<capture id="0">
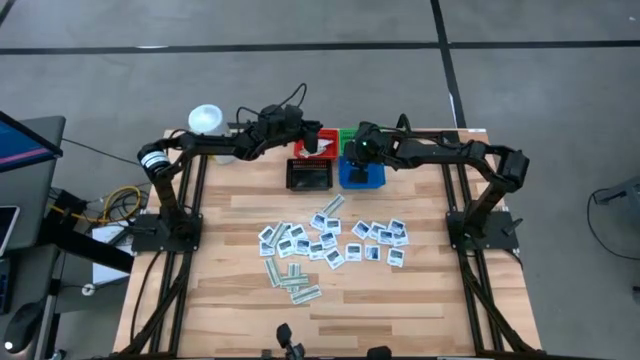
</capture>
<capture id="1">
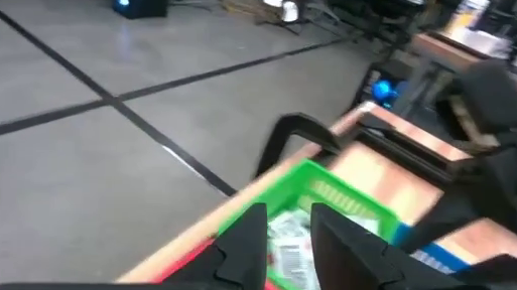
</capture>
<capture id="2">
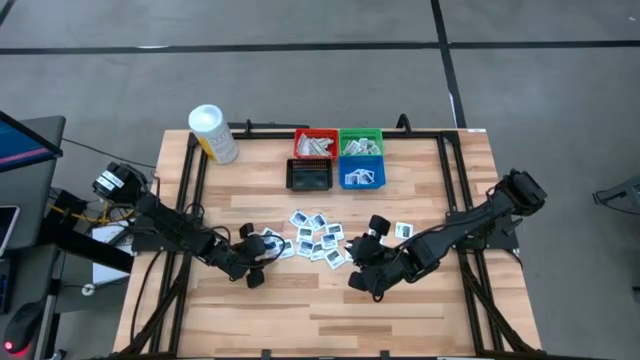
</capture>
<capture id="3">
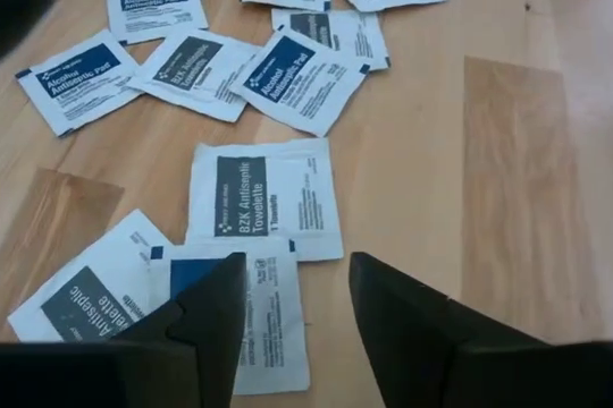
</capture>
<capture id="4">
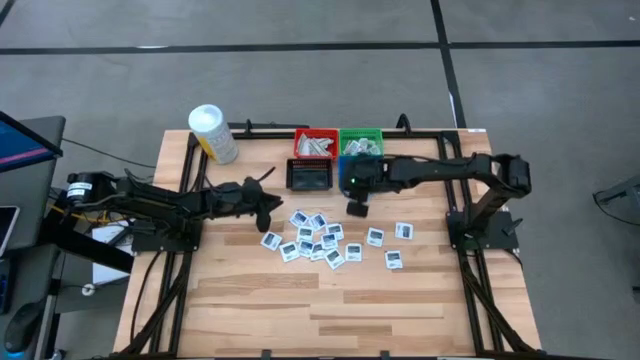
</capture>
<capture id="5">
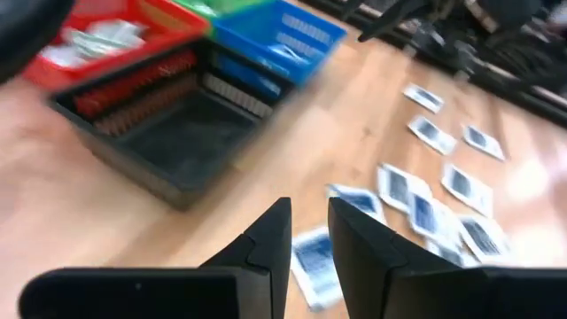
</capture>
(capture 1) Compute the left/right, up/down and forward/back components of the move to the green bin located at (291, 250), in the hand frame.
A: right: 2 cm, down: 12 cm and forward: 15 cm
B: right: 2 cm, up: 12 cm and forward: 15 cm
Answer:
A: right: 2 cm, down: 12 cm and forward: 15 cm
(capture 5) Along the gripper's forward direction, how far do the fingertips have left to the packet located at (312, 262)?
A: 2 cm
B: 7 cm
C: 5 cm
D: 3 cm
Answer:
B: 7 cm
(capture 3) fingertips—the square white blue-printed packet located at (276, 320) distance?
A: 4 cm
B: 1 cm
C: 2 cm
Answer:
C: 2 cm
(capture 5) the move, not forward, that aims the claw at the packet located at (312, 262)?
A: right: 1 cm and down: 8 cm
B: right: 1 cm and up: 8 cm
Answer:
A: right: 1 cm and down: 8 cm
